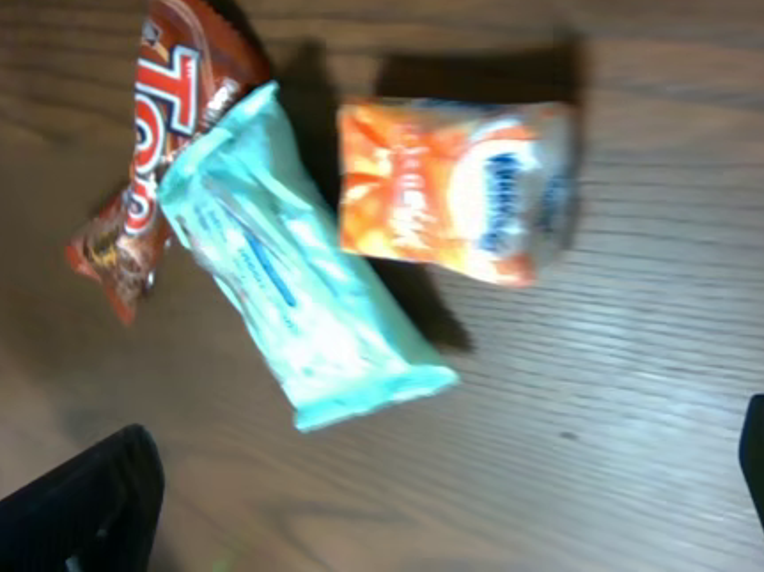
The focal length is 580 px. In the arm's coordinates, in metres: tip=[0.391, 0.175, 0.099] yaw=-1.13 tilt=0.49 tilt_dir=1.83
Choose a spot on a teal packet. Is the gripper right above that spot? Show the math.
Teal packet: at (355, 362)
Going straight down, the gripper lands at: (595, 258)
Gap right in the image: about -0.078 m
Gap up in the image: about -0.047 m
Image right, in the arm's axes = (cos(yaw), sin(yaw)) = (cos(-1.13), sin(-1.13)) = (0.427, -0.904)
Image up, in the arm's axes = (-sin(yaw), cos(yaw)) = (0.904, 0.427)
Move = gap right * image right + gap up * image up = -0.078 * (0.427, -0.904) + (-0.047) * (0.904, 0.427) = (-0.076, 0.050) m
Goal = tip + move = (0.391, 0.175) + (-0.076, 0.050) = (0.315, 0.225) m
Distance to move = sqrt((-0.076)^2 + 0.050^2) = 0.091 m
Lined up (within 0.02 m)? 0.091 >= 0.02, so no
